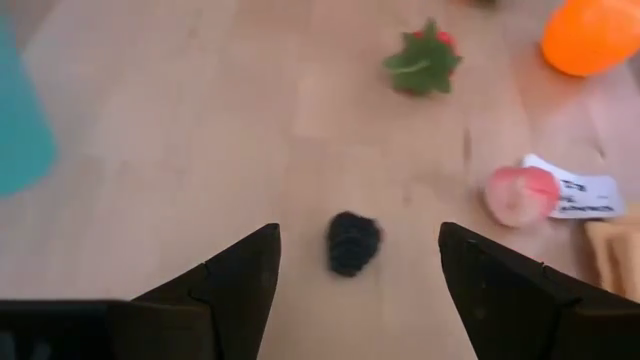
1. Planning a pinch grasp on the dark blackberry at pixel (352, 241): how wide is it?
2.1 cm
